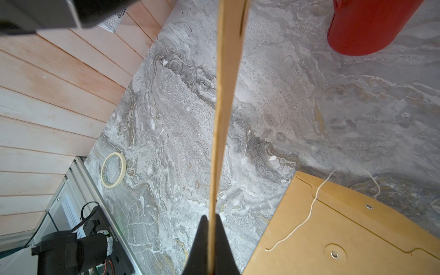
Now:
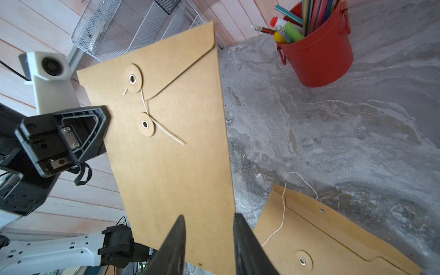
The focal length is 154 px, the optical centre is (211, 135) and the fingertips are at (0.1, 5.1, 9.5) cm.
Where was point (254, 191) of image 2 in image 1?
[268, 177]
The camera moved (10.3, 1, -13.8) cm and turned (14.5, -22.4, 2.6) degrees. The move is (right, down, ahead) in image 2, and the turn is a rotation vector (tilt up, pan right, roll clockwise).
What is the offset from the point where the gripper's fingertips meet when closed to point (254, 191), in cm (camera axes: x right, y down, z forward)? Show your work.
Same point in image 1: (268, 177)
Lens distortion: small
With the camera's turn undone = (268, 177) rotated by (-14.5, 22.4, -2.6) degrees = (373, 239)
Shift in x = 373 − 254 = 119 px
Pixels from centre = 373 − 211 = 162 px
Depth = (focal length × move right − pixels from centre × move ahead) ÷ shift = (154 × 10.3 − 162 × (-13.8)) ÷ 119 = (1586.2 − (-2235.6)) ÷ 119 = 3821.8 ÷ 119 = 32.1 cm
Right of the camera ≈ 9.1 cm
Down from the camera ≈ 11.0 cm
Offset = (right, down, depth) − fingertips = (9.1, 11.0, 32.1) − (0.1, 5.1, 9.5) = (9.0, 5.9, 22.6) cm
If I closed now, would that point be between the fingertips? no
